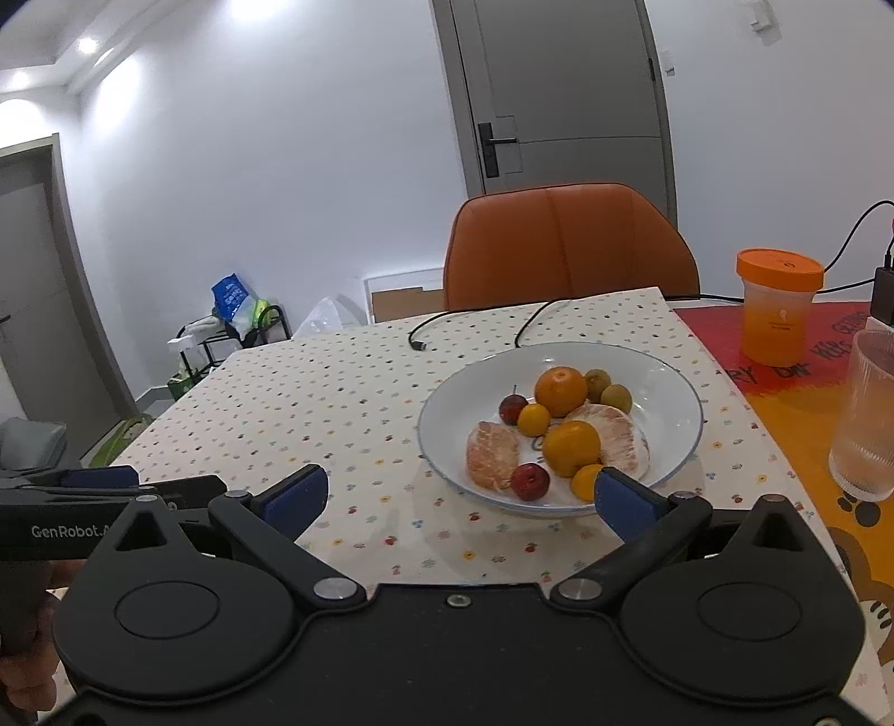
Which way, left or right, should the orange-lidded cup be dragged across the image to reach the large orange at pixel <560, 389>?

left

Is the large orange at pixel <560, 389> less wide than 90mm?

yes

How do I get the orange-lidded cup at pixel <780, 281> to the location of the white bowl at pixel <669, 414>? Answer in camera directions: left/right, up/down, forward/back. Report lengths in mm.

left: 147mm, down: 117mm and back: 20mm

